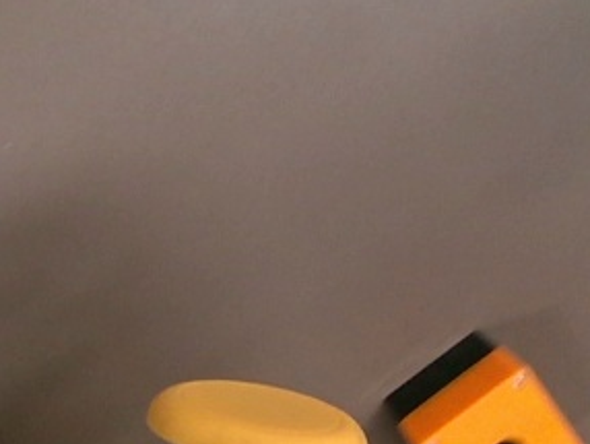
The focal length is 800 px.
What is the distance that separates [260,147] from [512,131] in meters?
0.143

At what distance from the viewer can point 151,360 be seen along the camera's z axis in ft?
1.470

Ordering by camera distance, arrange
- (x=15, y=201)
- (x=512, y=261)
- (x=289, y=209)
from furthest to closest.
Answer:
1. (x=512, y=261)
2. (x=289, y=209)
3. (x=15, y=201)

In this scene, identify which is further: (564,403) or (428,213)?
(564,403)

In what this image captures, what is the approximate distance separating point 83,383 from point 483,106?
272 mm

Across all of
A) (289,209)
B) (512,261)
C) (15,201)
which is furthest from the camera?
(512,261)

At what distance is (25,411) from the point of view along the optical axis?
440 millimetres

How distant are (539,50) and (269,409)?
0.363 metres

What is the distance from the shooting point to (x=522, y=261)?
47.5cm

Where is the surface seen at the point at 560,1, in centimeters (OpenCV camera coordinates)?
(14.3, -11.9, 44.6)

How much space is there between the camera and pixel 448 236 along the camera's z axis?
464 millimetres

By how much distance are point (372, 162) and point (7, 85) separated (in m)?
0.196

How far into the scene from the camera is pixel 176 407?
0.437 ft

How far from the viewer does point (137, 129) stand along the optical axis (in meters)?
0.421

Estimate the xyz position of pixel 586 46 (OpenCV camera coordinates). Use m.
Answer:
(0.161, -0.096, 0.454)

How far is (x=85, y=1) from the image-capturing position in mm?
404

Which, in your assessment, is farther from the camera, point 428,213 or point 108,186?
point 428,213

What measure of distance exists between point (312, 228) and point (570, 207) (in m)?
0.153

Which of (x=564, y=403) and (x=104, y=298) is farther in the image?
(x=564, y=403)

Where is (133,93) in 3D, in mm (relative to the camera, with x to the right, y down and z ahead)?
(-84, -66, 417)

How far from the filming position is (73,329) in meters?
0.436

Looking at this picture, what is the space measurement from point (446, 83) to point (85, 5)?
19.4 cm

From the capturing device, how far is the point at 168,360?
1.474 feet
